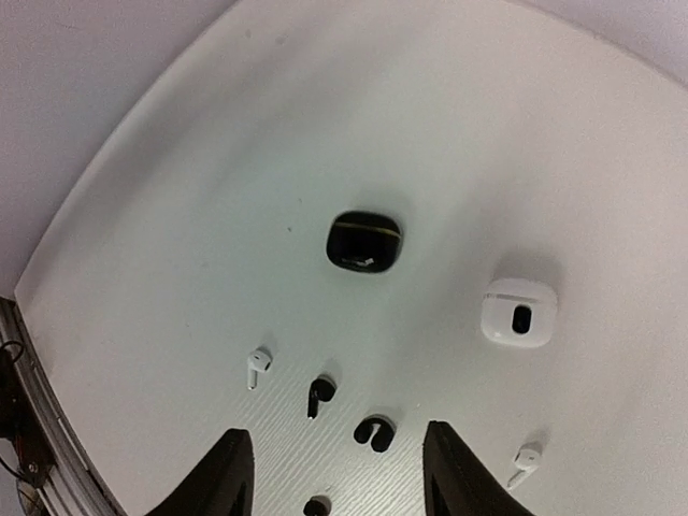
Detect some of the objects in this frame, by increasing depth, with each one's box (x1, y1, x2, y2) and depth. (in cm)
1. white earbud: [506, 443, 542, 491]; 20.4 cm
2. black earbud: [354, 415, 396, 453]; 23.5 cm
3. black earbud: [307, 376, 336, 419]; 25.6 cm
4. white earbud: [247, 349, 272, 390]; 27.3 cm

